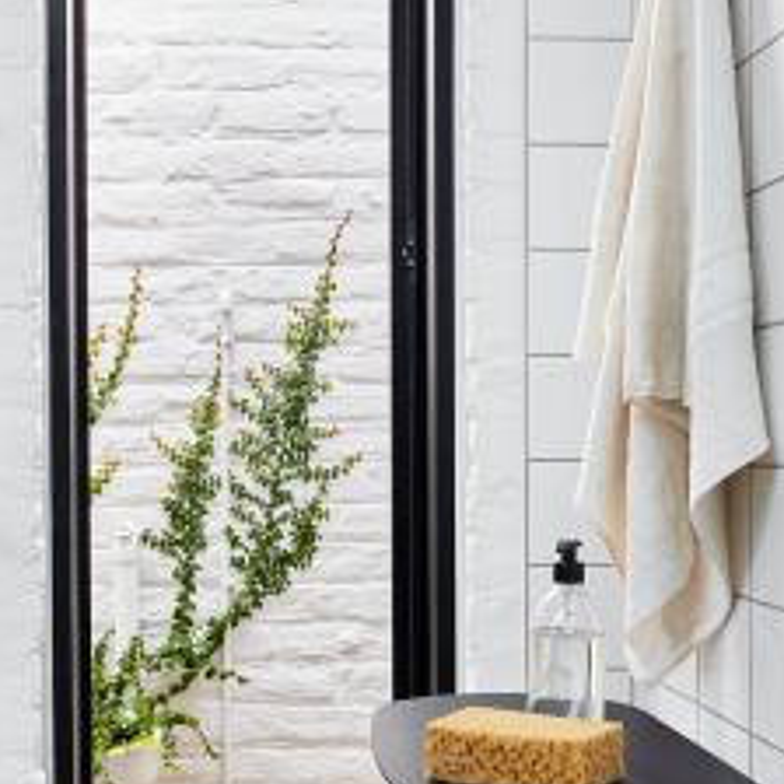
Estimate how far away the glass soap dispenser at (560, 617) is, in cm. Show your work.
Edges: (565, 538), (565, 716)
True size ~ 18.6 cm
Size in pixels = 716 - 538 = 178 px
Focal length ~ 1390 px
Depth = focal length * true size / size in pixels = 1390 * 18.6 / 178 = 145.2 cm
